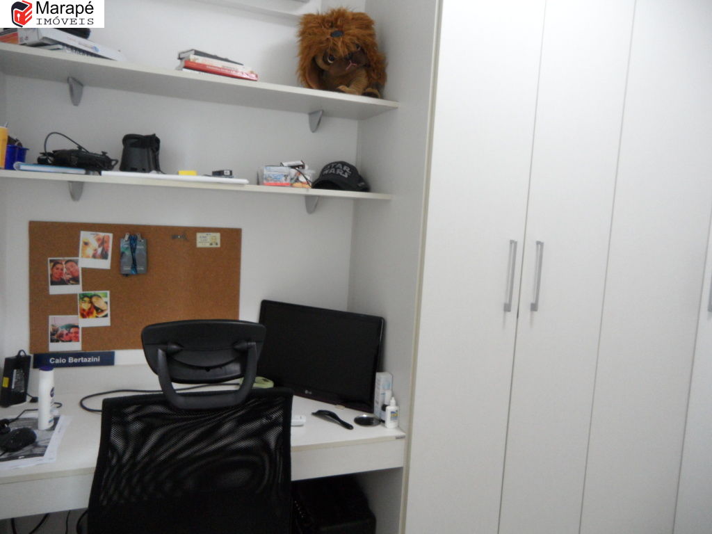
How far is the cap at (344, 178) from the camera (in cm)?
170.5
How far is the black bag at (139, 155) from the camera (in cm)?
151.0
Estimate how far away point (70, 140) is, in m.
1.424
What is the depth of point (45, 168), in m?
1.416
